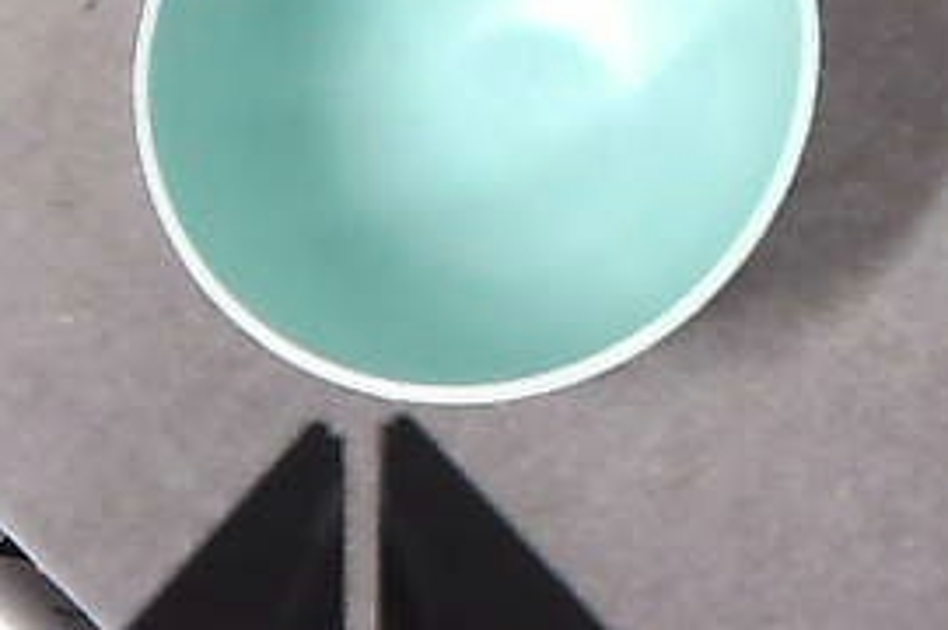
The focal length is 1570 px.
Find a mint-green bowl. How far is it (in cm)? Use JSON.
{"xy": [484, 47], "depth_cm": 33.2}
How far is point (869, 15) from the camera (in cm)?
31.1
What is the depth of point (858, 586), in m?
0.285
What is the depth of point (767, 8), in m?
0.279
